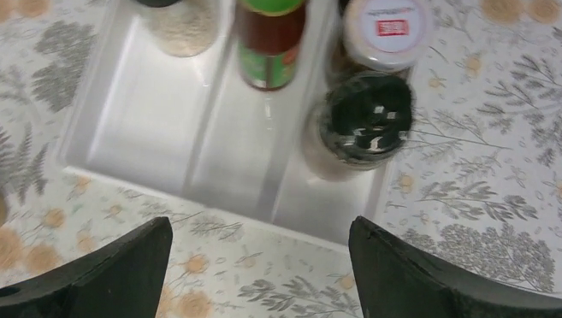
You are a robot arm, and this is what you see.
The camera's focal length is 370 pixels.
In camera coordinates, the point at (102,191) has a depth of 33.2 centimeters.
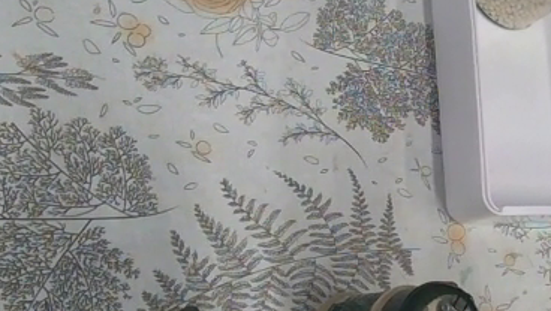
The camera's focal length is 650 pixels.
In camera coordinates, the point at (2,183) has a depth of 31.9 centimeters.
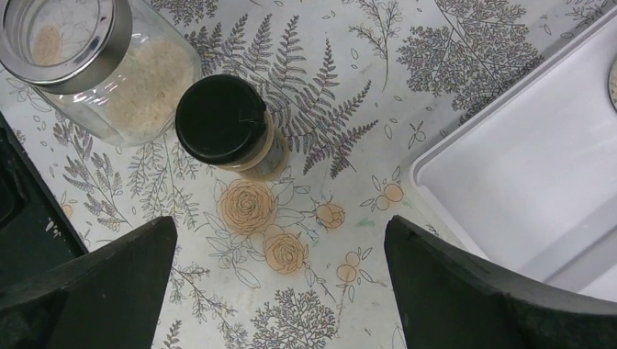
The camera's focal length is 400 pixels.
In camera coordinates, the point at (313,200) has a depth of 26.9 centimeters.
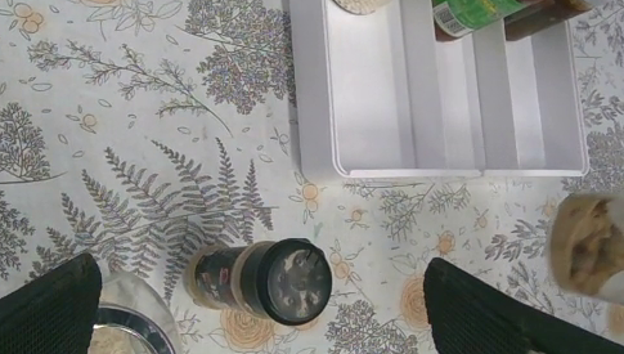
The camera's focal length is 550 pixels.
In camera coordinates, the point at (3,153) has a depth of 29.2 centimeters.
